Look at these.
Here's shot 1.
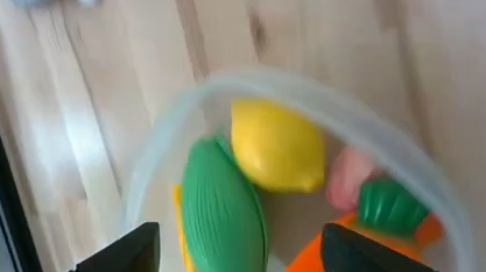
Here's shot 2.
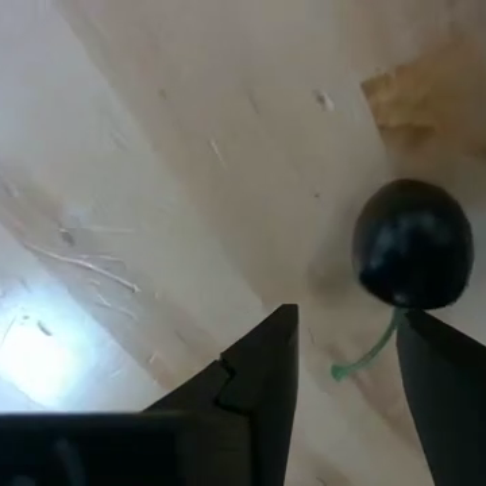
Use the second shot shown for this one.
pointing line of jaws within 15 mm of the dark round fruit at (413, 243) No.
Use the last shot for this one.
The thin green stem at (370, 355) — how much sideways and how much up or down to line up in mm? Right by 11 mm, down by 33 mm.
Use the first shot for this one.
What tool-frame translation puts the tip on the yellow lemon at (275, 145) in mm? Right by 24 mm, up by 2 mm, forward by 90 mm.
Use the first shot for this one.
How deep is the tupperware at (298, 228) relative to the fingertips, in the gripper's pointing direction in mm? 110 mm.
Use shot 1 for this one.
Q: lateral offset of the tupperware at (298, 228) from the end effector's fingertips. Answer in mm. Right by 46 mm.
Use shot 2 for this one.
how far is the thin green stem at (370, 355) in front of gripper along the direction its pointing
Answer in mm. 36 mm.
